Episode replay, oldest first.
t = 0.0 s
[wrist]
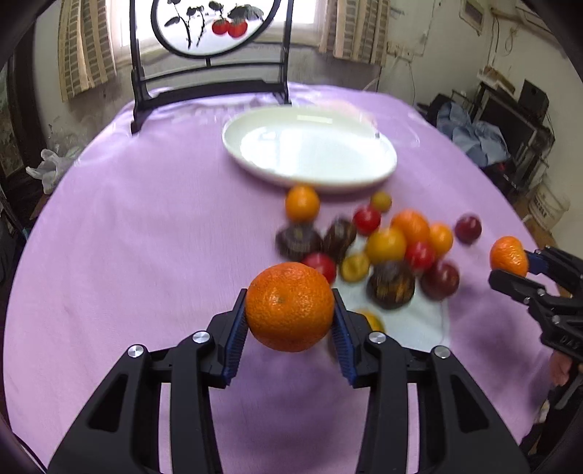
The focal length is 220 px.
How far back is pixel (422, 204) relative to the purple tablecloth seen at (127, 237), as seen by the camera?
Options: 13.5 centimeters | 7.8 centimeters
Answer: 7.8 centimeters
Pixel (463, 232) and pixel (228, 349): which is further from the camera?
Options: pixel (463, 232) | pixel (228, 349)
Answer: pixel (463, 232)
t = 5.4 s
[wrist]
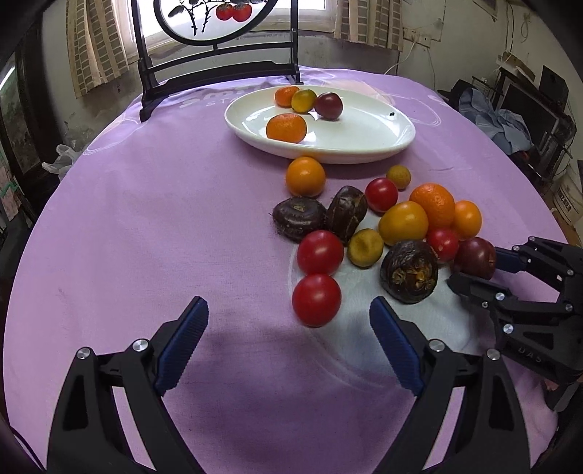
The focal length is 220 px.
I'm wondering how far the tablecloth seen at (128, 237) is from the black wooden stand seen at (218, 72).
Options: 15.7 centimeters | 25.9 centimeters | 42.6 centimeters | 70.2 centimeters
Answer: 42.6 centimeters
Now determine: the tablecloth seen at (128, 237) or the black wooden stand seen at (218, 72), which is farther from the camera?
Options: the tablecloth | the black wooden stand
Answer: the black wooden stand
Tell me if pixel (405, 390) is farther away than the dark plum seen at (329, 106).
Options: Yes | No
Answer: No
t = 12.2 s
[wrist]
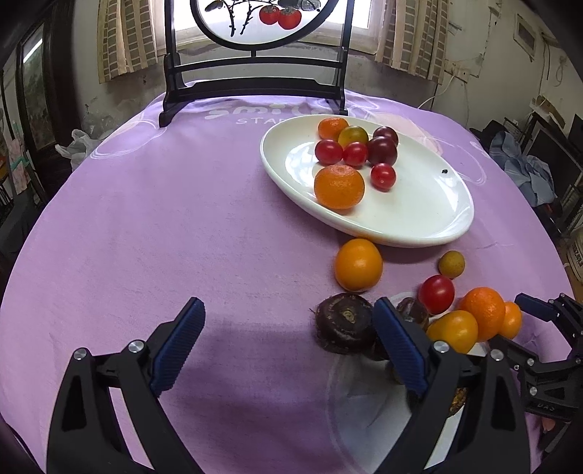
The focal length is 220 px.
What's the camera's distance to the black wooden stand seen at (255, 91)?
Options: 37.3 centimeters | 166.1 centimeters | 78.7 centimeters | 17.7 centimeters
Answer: 37.3 centimeters
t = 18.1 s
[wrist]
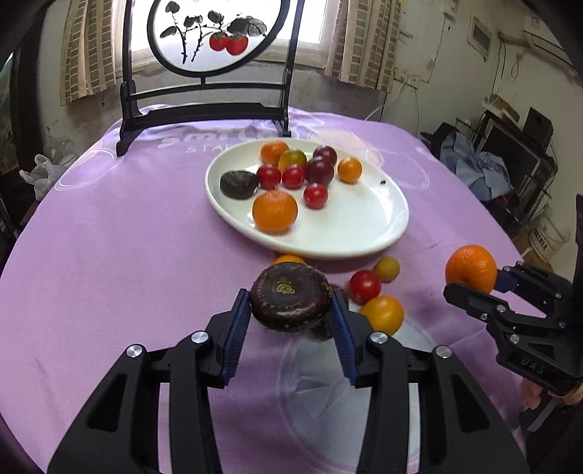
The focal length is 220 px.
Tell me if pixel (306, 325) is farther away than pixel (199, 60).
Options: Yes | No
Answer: No
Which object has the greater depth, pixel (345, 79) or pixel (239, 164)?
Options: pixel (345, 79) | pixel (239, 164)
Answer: pixel (345, 79)
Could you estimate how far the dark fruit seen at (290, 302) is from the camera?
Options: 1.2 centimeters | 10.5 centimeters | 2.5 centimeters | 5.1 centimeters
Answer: 10.5 centimeters
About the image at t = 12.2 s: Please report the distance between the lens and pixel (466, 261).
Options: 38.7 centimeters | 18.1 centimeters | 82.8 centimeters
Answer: 18.1 centimeters
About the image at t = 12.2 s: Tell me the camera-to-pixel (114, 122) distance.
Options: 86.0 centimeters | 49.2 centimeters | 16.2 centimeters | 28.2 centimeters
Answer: 86.0 centimeters
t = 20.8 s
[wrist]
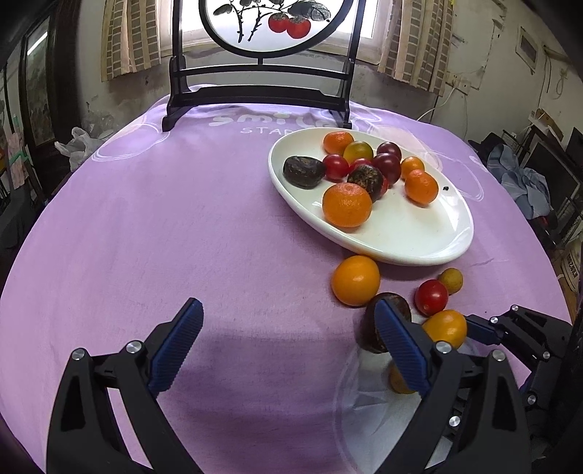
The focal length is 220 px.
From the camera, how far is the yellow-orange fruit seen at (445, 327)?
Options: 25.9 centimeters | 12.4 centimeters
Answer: 12.4 centimeters
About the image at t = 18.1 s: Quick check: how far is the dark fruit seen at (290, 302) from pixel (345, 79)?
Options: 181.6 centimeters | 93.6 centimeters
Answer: 93.6 centimeters
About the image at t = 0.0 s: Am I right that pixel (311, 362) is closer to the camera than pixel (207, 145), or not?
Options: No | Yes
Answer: Yes
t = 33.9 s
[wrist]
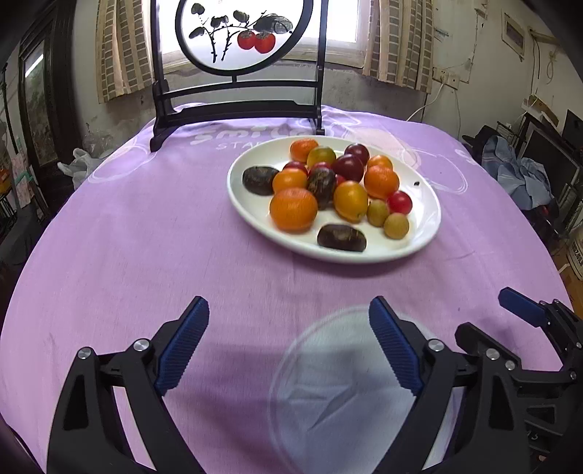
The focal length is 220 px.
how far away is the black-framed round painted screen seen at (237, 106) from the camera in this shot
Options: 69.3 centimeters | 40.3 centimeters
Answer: 40.3 centimeters
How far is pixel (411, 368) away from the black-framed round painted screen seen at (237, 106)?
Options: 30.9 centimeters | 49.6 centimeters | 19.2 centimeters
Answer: 49.6 centimeters
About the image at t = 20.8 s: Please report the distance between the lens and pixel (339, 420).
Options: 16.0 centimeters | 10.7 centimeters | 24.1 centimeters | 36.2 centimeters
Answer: 10.7 centimeters
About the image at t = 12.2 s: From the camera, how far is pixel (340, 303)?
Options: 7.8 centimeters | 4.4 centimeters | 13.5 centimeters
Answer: 13.5 centimeters
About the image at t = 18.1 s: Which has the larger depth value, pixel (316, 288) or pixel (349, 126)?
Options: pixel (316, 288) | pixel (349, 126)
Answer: pixel (349, 126)
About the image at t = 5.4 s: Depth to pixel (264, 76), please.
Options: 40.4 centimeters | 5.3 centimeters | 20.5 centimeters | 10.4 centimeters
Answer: 40.4 centimeters
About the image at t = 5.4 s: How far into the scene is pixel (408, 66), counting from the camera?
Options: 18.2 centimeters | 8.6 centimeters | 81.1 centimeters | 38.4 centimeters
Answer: 81.1 centimeters
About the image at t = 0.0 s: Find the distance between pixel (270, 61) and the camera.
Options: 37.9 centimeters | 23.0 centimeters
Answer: 37.9 centimeters
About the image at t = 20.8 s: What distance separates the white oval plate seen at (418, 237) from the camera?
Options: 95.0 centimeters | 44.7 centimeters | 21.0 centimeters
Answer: 21.0 centimeters
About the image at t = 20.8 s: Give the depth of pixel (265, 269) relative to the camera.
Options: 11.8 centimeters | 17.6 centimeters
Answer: 17.6 centimeters
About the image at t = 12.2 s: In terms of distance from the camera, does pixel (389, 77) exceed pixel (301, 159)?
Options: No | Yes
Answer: Yes
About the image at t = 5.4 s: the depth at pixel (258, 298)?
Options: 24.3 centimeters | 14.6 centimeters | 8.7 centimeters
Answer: 14.6 centimeters
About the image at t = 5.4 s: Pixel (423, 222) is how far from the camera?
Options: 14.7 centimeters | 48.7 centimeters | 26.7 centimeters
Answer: 14.7 centimeters
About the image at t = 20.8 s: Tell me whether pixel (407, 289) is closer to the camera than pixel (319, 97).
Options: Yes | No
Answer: Yes
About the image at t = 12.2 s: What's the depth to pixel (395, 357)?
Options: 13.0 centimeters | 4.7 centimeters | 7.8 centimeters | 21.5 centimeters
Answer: 7.8 centimeters
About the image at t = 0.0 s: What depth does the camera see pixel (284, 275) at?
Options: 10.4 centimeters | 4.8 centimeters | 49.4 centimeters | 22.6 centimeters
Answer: 10.4 centimeters
